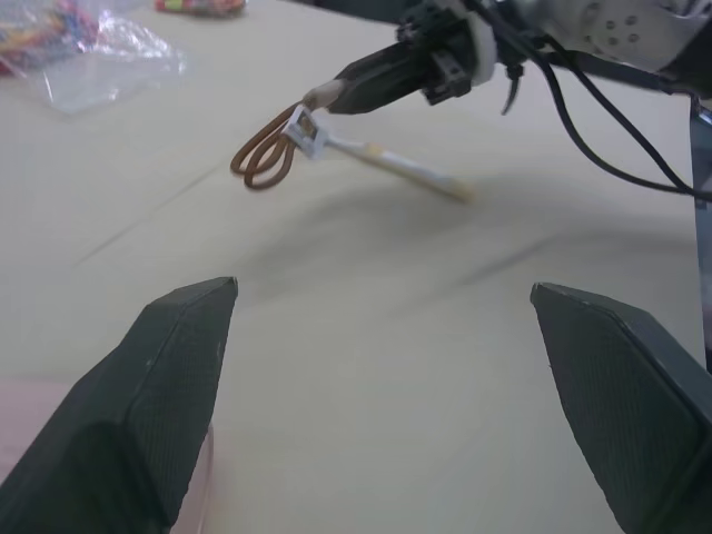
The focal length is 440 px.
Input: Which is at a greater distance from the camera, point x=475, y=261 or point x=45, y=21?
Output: I think point x=45, y=21.
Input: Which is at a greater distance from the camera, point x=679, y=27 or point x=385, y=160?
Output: I think point x=385, y=160.
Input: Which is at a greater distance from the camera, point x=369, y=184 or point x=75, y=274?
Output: I think point x=369, y=184.
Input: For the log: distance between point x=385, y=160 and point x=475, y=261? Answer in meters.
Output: Around 0.144 metres.
